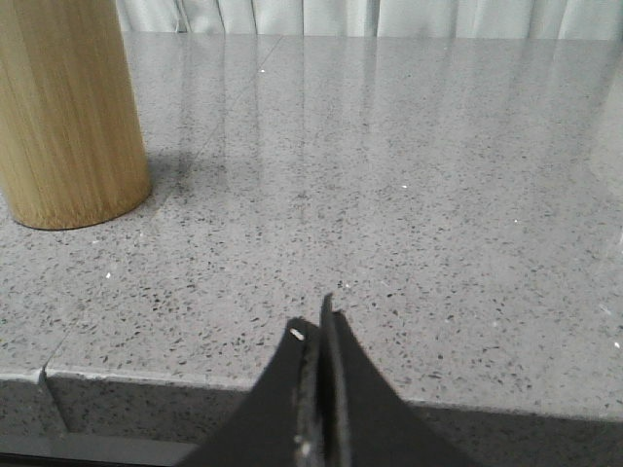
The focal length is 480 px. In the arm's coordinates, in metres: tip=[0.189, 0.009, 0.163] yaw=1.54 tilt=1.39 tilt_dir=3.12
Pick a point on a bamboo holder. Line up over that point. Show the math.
Bamboo holder: pixel (66, 111)
Going straight down, the gripper lands: below the image
Offset right in the image: about -0.123 m
Offset up in the image: about 0.148 m
Image right, in the arm's axes = (cos(yaw), sin(yaw)) = (cos(1.54), sin(1.54)) = (0.031, 1.000)
Image up, in the arm's axes = (-sin(yaw), cos(yaw)) = (-1.000, 0.031)
Move = offset right * image right + offset up * image up = -0.123 * (0.031, 1.000) + 0.148 * (-1.000, 0.031) = (-0.152, -0.118) m
Target = tip + move = (0.189, 0.009) + (-0.152, -0.118) = (0.037, -0.109) m
Length of the move = sqrt((-0.152)^2 + (-0.118)^2) = 0.192 m
Lined up to begin with (within 0.02 m)? 0.192 >= 0.02, so no
